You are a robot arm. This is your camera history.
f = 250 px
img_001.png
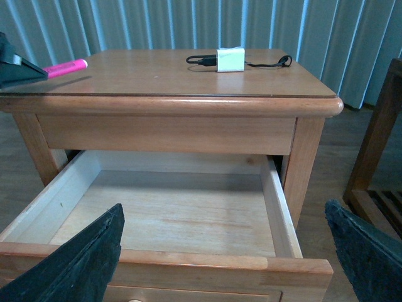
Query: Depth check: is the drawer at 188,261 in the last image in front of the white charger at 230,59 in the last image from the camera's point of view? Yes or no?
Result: yes
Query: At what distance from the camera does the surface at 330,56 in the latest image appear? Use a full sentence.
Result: The depth of the surface at 330,56 in the latest image is 157.3 centimetres.
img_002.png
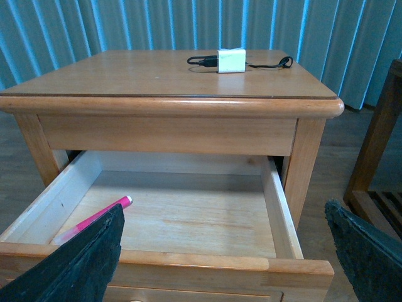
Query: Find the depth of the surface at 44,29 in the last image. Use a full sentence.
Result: The distance between the camera and the surface at 44,29 in the last image comes out to 140.2 centimetres.
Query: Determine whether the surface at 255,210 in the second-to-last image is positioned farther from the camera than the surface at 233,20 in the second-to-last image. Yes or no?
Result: no
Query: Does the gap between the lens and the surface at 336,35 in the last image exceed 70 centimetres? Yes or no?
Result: yes
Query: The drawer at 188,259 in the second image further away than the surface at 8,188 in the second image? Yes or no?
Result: no
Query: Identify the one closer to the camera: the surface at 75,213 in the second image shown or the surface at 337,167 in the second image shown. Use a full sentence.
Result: Between the surface at 75,213 in the second image shown and the surface at 337,167 in the second image shown, the one closer to the camera is the surface at 75,213 in the second image shown.
